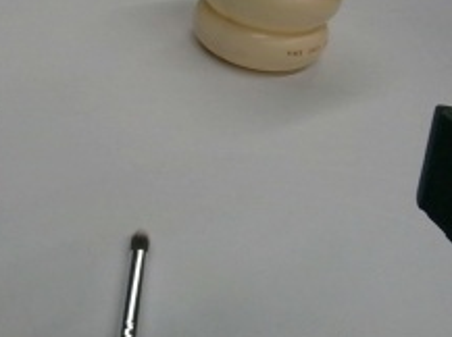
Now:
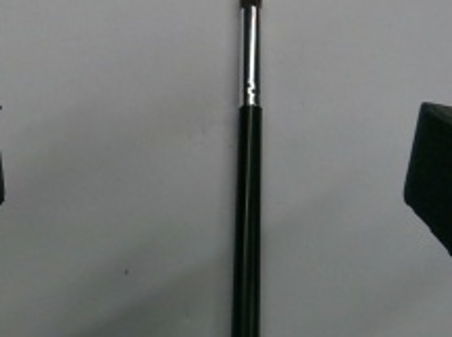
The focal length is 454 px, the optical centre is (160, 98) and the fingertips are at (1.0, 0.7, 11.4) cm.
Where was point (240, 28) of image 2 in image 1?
[128, 268]
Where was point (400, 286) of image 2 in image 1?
out of view
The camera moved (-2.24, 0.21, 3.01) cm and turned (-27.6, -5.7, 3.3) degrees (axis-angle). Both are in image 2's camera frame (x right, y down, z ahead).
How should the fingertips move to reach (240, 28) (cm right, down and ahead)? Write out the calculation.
In image 1: (128, 268)
Lens distortion: small
With the camera's turn undone = (128, 268) rotated by (27.6, 5.7, -3.3) degrees = (178, 42)
Shift in x = 178 − 240 = -62 px
Pixels from centre = 178 − 160 = 18 px
Depth = (focal length × move right − pixels from centre × move ahead) / shift = (454 × (-2.24) − 18 × 3.01) / (-62) = (-1016.96 − 54.18) / (-62) = -1071.14 / (-62) = 17.3 cm
Right of the camera = (x − centre x) × depth / focal length = (240 − 160) × 17.3 / 454 = 3.0 cm
Down from the camera = (y − centre y) × depth / focal length = (28 − 98) × 17.3 / 454 = -2.7 cm
From the fingertips = (right, down, depth) − fingertips = (3.0, -2.7, 17.3) − (1.0, 0.7, 11.4) = (2.0, -3.4, 5.9) cm
Between the fingers? no
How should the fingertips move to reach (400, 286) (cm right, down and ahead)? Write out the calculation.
In image 1: out of view, so can't triangulate
Depth by eye ≈ 13.1 cm
Right of the camera = (x − centre x) × depth / focal length = (400 − 160) × 13.1 / 454 = 6.9 cm
Down from the camera = (y − centre y) × depth / focal length = (286 − 98) × 13.1 / 454 = 5.4 cm
From the fingertips = (right, down, depth) − fingertips = (6.9, 5.4, 13.1) − (1.0, 0.7, 11.4) = (5.9, 4.7, 1.7) cm
Between the fingers? no
